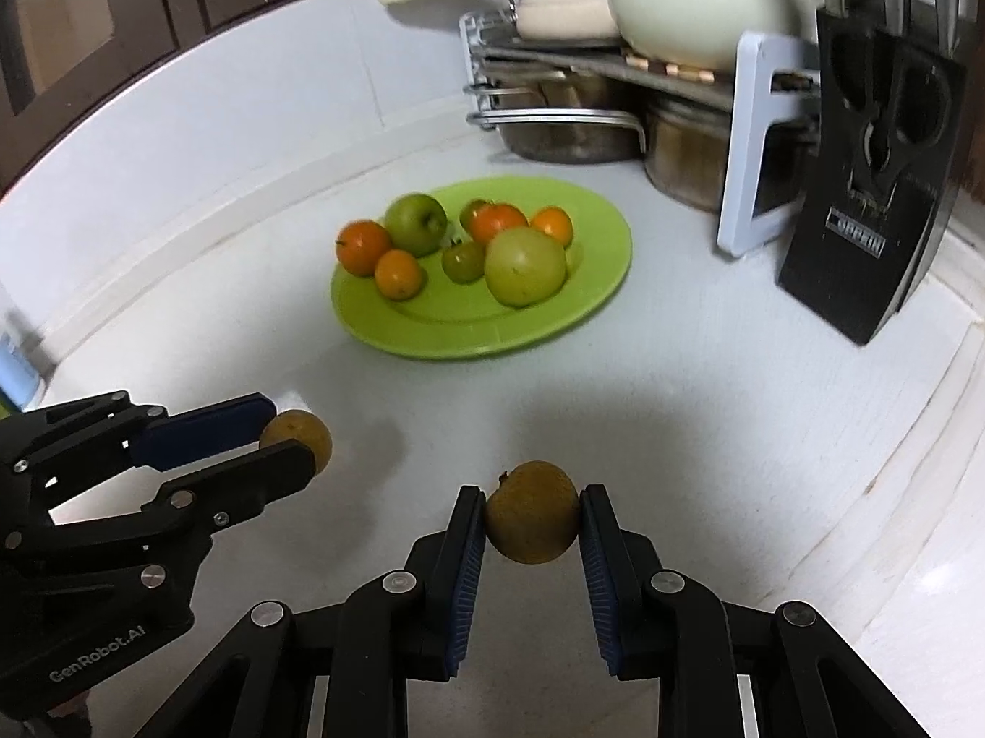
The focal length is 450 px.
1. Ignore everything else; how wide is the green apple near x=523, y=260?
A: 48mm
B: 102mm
A
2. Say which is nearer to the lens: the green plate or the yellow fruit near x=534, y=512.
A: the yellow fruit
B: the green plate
A
